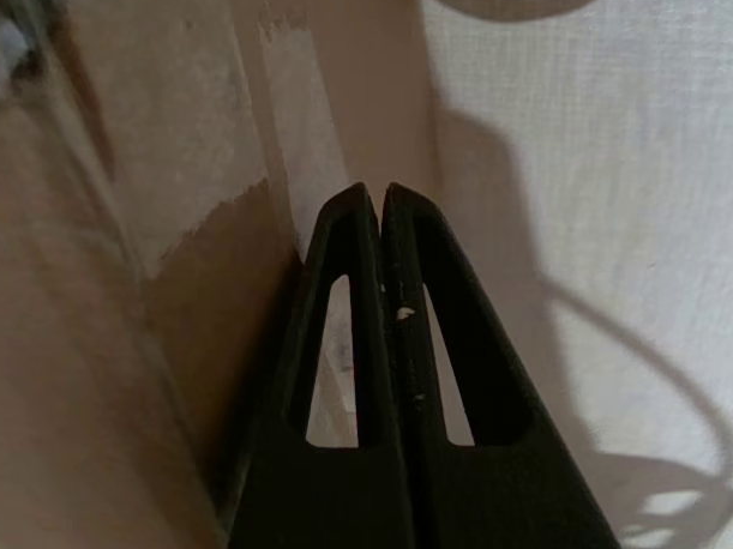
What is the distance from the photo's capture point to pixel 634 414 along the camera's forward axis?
33.5 cm

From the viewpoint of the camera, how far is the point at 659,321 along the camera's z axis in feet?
0.966

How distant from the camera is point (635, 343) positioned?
30.5cm

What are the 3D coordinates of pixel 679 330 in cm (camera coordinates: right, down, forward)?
(11.5, 2.0, 29.5)

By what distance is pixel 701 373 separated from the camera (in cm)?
30.9

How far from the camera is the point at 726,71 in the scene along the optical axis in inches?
8.57

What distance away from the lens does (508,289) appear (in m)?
0.297

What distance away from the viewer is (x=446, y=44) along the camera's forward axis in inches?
8.85

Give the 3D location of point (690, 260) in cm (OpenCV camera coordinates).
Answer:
(11.0, -0.5, 27.1)

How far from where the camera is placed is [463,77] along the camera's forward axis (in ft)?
0.761

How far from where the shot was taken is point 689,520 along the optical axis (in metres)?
0.387
